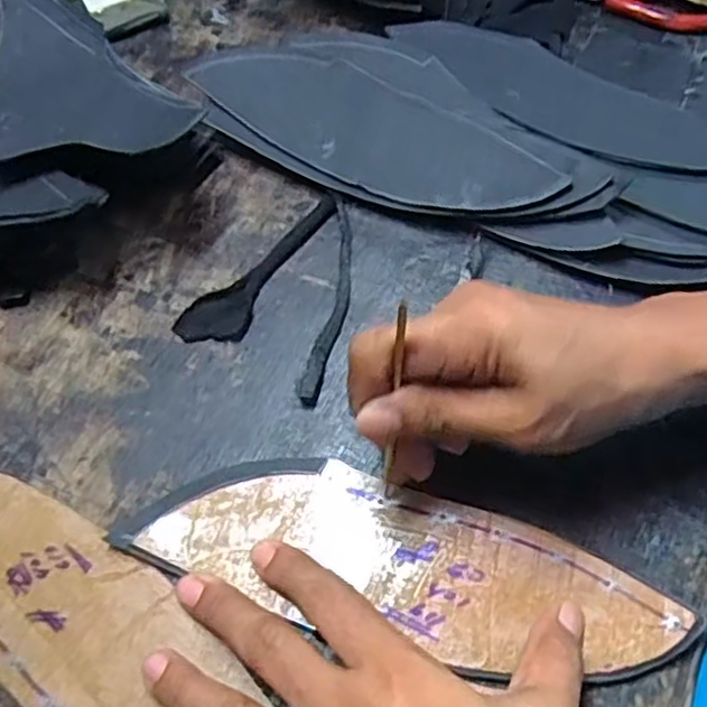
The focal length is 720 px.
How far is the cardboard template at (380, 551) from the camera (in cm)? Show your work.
Endpoints: (168, 493), (669, 661)
True size ≈ 21.2 cm
Size in pixels = √((669 − 168)² + (661 − 493)²) = 528 px
Distance = focal length × true size ÷ size in pixels = 720 × 21.2 ÷ 528 = 28.9 cm
